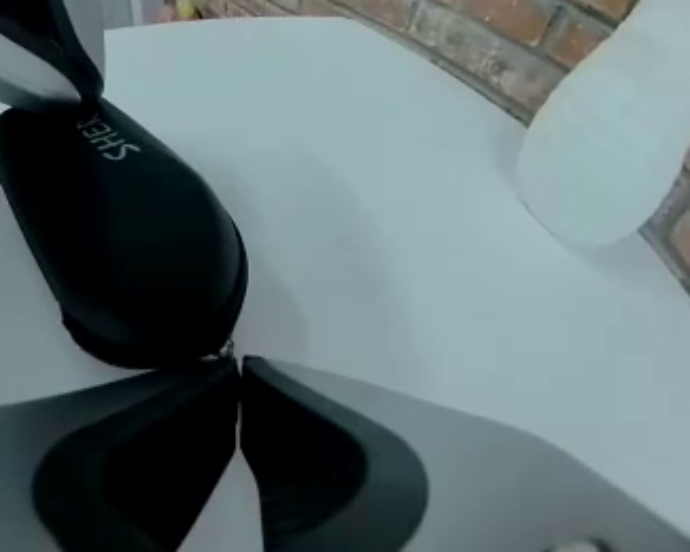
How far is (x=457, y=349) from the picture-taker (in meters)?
0.152

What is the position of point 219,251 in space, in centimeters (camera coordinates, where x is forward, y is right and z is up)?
(10.8, -4.4, 0.8)

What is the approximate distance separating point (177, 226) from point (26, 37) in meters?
0.095

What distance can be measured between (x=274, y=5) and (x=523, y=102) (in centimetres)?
61.0

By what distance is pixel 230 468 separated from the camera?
11.2 cm

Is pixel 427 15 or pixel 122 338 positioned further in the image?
pixel 427 15

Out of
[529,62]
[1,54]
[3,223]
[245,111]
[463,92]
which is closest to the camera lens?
[1,54]

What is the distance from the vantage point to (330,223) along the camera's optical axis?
17.1 cm

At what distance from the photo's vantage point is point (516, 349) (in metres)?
0.161

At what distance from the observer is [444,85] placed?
33.1 cm

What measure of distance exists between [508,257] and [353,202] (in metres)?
0.098

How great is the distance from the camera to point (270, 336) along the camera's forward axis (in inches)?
5.10

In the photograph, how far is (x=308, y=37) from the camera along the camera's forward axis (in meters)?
0.335

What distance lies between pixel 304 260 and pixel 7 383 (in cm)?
13.9

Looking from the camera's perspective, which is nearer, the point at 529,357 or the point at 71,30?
the point at 71,30

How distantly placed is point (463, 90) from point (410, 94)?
0.300 ft

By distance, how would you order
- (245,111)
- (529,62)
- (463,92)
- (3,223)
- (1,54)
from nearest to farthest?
(1,54) < (3,223) < (245,111) < (529,62) < (463,92)

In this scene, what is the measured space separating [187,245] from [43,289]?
0.077 metres

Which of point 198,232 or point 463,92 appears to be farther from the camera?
point 463,92

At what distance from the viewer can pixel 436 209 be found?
0.660 feet

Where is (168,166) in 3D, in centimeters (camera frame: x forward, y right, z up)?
(11.0, -6.9, 4.3)

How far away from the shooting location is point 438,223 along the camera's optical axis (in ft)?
0.637

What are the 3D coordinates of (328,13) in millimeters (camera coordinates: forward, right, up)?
(466, -2, 462)
